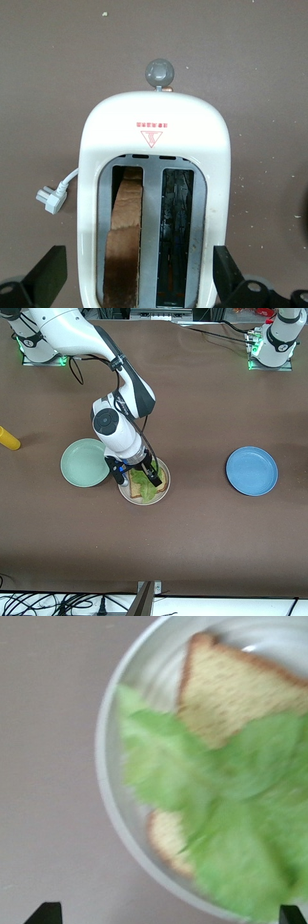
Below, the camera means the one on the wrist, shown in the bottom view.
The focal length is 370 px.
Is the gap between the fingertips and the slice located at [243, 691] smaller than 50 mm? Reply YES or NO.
NO

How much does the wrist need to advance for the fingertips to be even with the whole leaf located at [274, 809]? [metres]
0.043 m

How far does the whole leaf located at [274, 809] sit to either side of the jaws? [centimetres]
right by 5.3 cm

